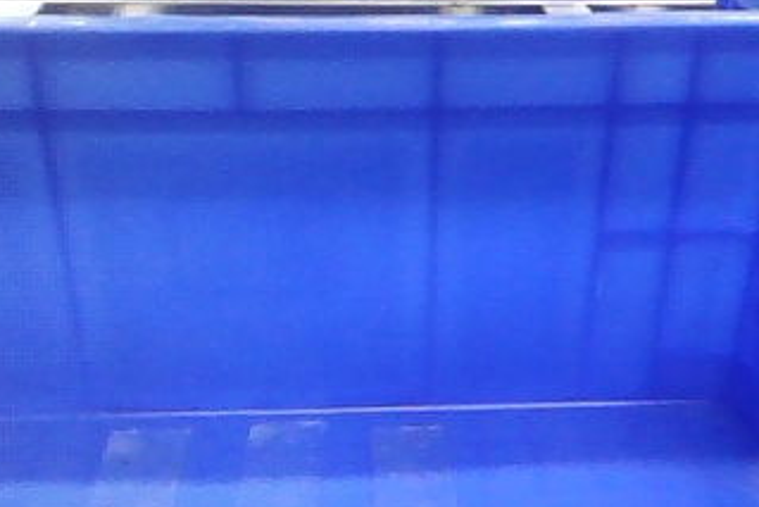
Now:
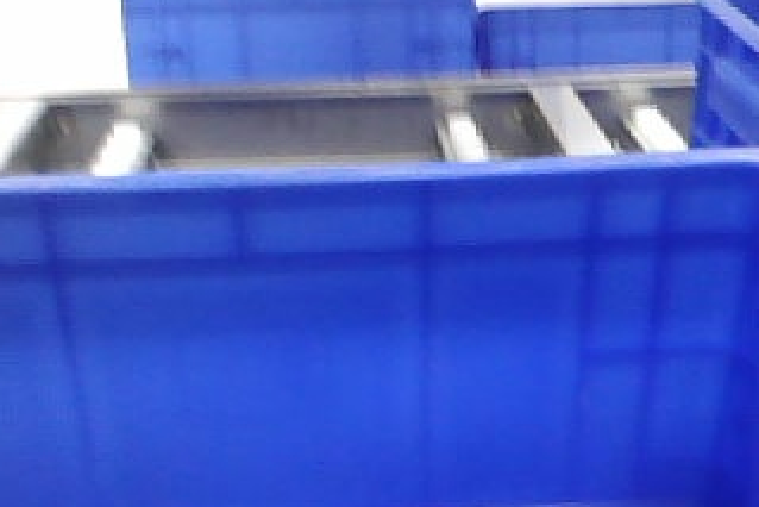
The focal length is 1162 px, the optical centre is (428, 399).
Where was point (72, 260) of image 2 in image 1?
[61, 110]
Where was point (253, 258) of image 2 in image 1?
[254, 115]
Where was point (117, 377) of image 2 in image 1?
[108, 242]
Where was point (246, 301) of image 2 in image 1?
[245, 163]
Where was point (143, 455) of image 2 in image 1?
[134, 330]
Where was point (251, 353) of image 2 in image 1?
[249, 221]
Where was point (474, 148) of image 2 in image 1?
hidden
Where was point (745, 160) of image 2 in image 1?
out of view
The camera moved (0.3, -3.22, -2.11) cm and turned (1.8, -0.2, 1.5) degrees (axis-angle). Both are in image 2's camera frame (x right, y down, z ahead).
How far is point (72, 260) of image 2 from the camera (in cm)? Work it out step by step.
Match in image 1: (61, 110)
Lens distortion: small
With the camera's turn undone = (61, 110) rotated by (-1.8, 0.2, -1.5) degrees = (61, 158)
Disparity in y = 158 − 260 = -102 px
Pixels from centre = 158 − 399 = -241 px
Depth = (focal length × move down − pixels from centre × move ahead) / disparity = (1162 × (-3.22) − (-241) × (-2.11)) / (-102) = (-3741.64 − 508.51) / (-102) = -4250.15 / (-102) = 41.7 cm
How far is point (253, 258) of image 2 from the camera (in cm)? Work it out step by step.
Match in image 1: (254, 115)
Lens distortion: small
With the camera's turn undone = (254, 115) rotated by (-1.8, 0.2, -1.5) degrees = (253, 158)
Disparity in y = 158 − 258 = -100 px
Pixels from centre = 158 − 399 = -241 px
Depth = (focal length × move down − pixels from centre × move ahead) / disparity = (1162 × (-3.22) − (-241) × (-2.11)) / (-100) = (-3741.64 − 508.51) / (-100) = -4250.15 / (-100) = 42.5 cm
